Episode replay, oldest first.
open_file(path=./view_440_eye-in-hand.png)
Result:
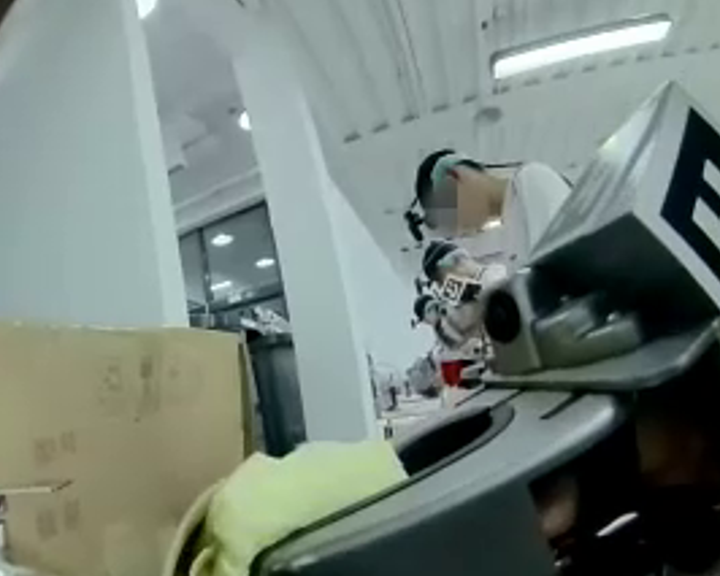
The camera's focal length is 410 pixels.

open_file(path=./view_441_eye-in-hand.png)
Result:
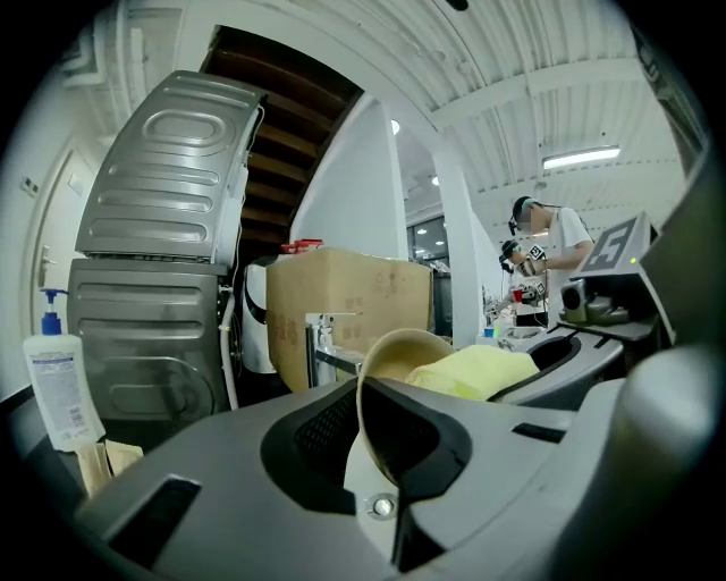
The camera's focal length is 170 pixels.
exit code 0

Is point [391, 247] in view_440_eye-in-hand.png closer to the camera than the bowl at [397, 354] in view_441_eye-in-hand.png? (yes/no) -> No
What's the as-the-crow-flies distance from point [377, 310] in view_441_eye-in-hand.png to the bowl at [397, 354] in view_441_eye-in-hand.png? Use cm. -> Approximately 33.3 cm
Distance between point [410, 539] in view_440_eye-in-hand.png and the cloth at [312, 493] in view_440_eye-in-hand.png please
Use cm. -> Approximately 3.4 cm
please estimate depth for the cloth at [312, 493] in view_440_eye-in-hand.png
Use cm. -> Approximately 11.0 cm
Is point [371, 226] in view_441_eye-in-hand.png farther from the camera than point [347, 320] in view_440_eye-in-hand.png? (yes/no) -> No
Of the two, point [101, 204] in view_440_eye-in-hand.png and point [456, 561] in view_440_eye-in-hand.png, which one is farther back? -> Point [101, 204] in view_440_eye-in-hand.png
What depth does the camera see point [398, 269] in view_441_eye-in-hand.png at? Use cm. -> Approximately 54.3 cm
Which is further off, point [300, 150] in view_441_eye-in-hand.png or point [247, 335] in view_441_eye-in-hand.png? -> Point [300, 150] in view_441_eye-in-hand.png
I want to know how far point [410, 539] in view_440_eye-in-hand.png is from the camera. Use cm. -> Approximately 8.7 cm
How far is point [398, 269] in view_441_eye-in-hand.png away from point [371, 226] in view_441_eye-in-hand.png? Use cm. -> Approximately 61.1 cm
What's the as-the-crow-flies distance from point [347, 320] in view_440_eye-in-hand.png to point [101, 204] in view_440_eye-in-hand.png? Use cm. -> Approximately 98.1 cm
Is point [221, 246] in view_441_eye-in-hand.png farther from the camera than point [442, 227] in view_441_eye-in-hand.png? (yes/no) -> No
